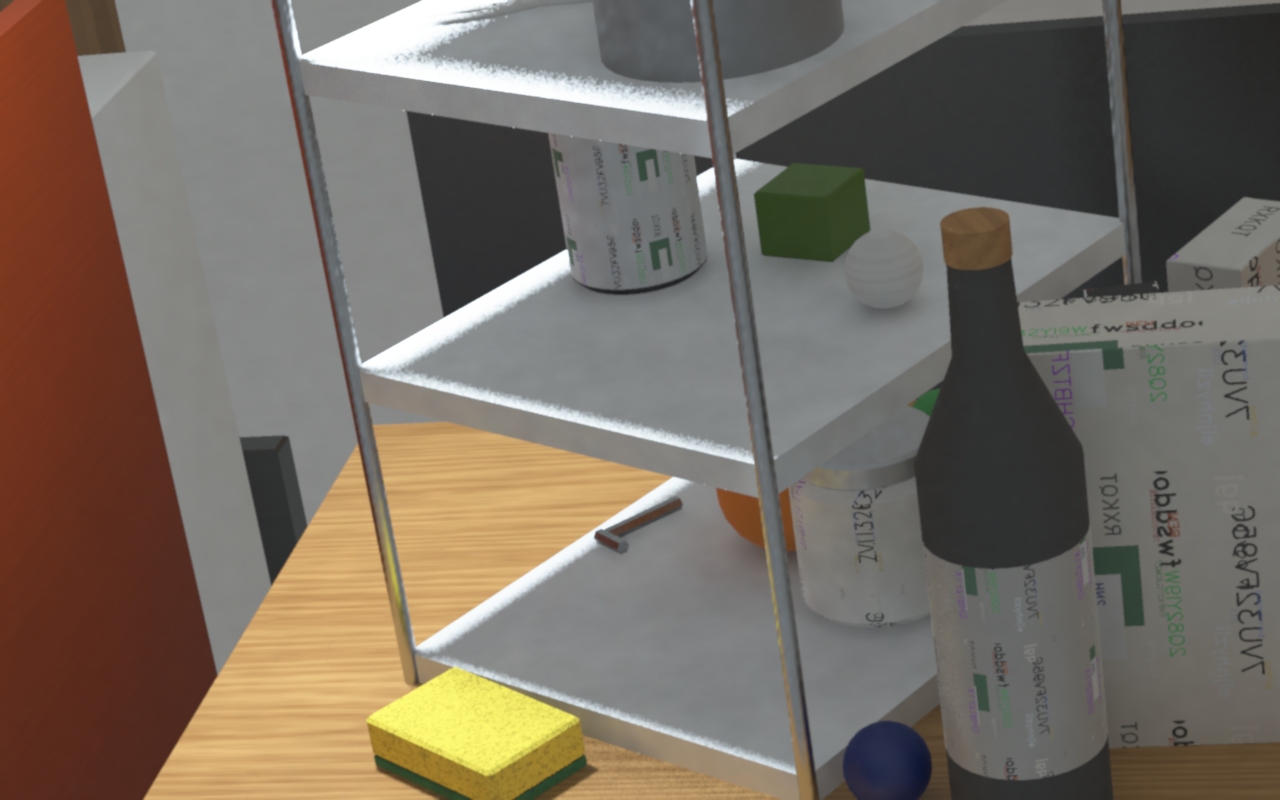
How far is the sponge at (476, 740) from where the picture was taken in metres?
=> 1.50 metres
Of the bottle at (1008, 549) and the block at (812, 212), which lies nearer to the camera?
=> the bottle
How far is the hex key at (634, 524) from me, looking through this camera in metres?
=> 1.70 metres
Report the depth value at the spot at (537, 760). Use metres.
=> 1.49 metres
